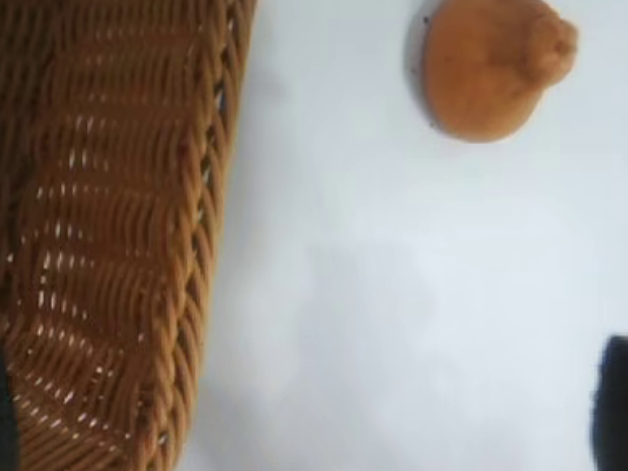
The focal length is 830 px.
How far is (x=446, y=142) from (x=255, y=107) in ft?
0.433

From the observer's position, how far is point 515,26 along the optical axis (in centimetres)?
41.5

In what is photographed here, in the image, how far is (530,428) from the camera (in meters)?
0.530

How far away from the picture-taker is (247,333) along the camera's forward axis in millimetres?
378

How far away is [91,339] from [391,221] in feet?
0.680

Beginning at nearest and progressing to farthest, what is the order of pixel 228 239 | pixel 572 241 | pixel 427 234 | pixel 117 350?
pixel 117 350, pixel 228 239, pixel 427 234, pixel 572 241

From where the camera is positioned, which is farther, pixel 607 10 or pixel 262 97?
pixel 607 10

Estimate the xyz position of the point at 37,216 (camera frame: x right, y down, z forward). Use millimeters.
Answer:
(-93, -6, 283)

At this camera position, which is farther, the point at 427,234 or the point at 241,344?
the point at 427,234

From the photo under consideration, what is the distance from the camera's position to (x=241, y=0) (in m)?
0.243

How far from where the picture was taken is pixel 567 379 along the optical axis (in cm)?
55.5

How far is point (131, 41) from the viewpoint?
0.876 ft

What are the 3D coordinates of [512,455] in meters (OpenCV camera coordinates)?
(0.123, 0.136, 0.519)

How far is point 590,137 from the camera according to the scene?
55.7 centimetres

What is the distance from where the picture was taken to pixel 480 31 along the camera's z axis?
42.2 cm

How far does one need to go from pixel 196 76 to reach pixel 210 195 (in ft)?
0.115

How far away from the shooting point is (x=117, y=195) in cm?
26.2

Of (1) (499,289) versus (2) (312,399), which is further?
(1) (499,289)

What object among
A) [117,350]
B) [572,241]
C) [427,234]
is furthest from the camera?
[572,241]

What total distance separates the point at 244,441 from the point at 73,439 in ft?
0.482

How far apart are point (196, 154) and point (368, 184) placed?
0.636 feet

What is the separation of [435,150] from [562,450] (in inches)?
9.28

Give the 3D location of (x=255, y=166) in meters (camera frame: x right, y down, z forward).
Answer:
(-0.026, -0.031, 0.376)
